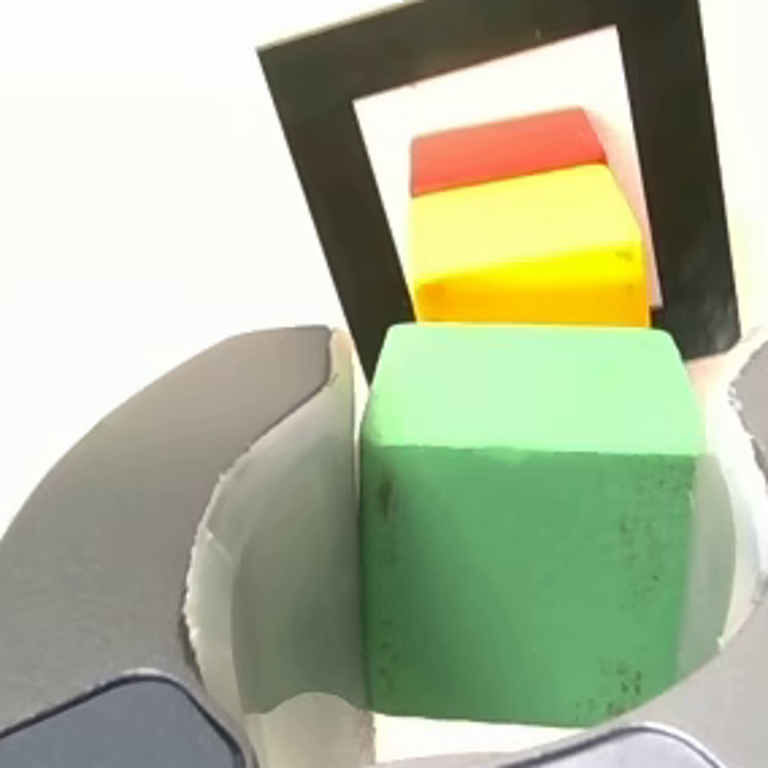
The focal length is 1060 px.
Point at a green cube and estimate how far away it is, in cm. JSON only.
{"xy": [531, 455], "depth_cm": 10.7}
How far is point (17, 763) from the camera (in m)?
0.070
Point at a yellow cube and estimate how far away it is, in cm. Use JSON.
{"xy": [542, 247], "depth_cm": 18.4}
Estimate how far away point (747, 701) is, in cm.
6.4
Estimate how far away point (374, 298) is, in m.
0.273
